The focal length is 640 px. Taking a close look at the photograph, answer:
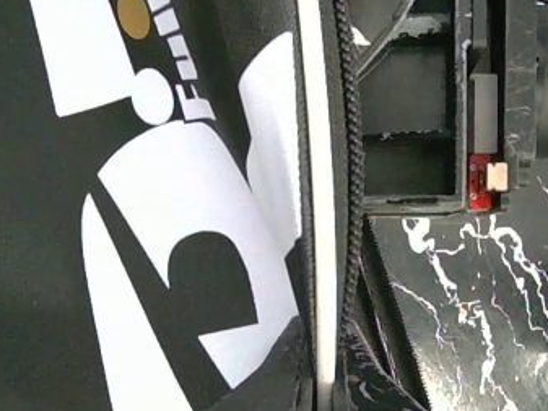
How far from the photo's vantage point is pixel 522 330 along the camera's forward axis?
379 mm

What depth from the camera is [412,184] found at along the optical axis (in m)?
0.224

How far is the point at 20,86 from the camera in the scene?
0.229 metres

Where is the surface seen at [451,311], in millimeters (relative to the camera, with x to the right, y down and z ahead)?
(99, 59, 345)

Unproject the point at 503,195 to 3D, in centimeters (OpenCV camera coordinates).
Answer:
(7.7, -0.3, 20.9)

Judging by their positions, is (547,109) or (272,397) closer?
(272,397)

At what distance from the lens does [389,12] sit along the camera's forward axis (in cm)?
31.8

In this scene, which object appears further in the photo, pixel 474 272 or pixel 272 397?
pixel 474 272

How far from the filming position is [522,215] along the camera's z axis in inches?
14.80

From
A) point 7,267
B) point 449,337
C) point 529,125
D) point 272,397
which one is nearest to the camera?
point 272,397

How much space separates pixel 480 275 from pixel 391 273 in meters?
0.070

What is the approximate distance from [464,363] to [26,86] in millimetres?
265

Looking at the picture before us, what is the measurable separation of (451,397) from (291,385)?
0.281 metres

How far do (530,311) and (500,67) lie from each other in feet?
0.747

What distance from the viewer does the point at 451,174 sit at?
0.216m

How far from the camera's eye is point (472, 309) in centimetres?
35.4

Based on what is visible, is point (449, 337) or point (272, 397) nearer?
point (272, 397)

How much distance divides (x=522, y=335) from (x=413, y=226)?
119mm

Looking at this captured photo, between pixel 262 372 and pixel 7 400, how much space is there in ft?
0.496

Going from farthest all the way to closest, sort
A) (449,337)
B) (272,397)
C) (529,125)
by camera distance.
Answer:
1. (449,337)
2. (529,125)
3. (272,397)

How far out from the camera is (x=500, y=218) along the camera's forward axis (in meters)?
0.365

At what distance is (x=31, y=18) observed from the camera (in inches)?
9.06

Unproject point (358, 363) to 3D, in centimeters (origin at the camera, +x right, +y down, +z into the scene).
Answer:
(1.5, 2.7, 10.7)
